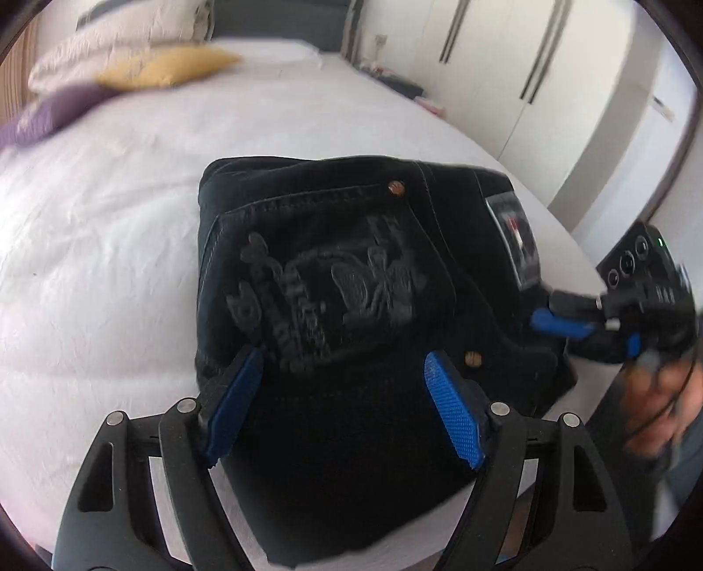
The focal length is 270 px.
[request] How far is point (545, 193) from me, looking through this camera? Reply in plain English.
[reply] Seen from the camera, point (545, 193) lies at a depth of 1.078 m.
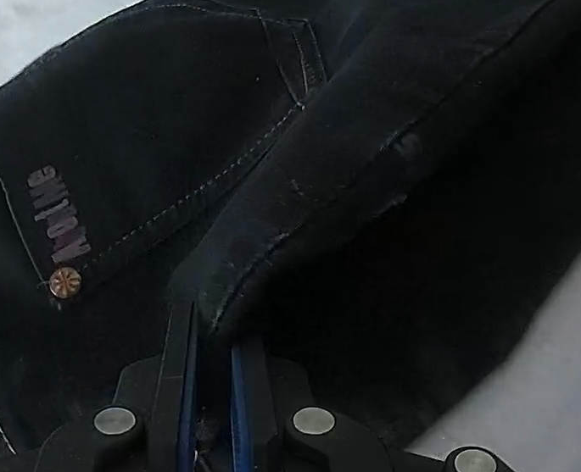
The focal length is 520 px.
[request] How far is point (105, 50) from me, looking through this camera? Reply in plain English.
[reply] Seen from the camera, point (105, 50) lies at a depth of 0.260 m.
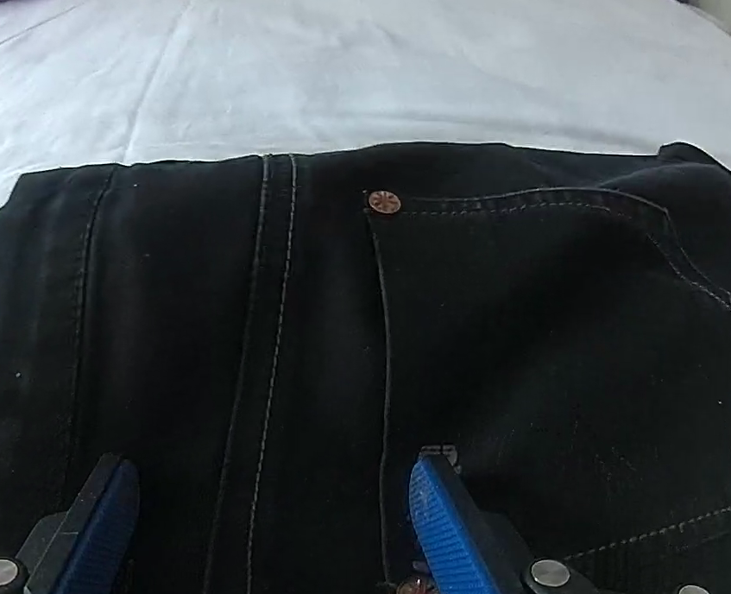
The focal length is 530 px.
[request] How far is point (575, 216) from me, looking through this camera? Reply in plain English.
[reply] Seen from the camera, point (575, 216) lies at a depth of 0.176 m.
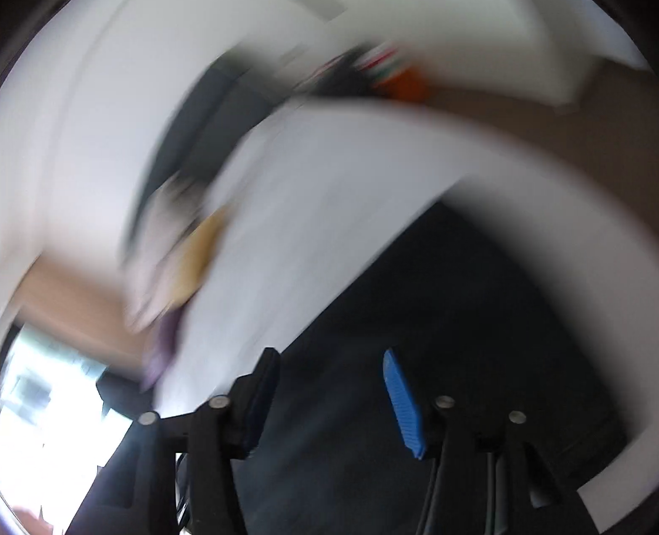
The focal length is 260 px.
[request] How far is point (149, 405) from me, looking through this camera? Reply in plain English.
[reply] Seen from the camera, point (149, 405) lies at a depth of 1.592 m.
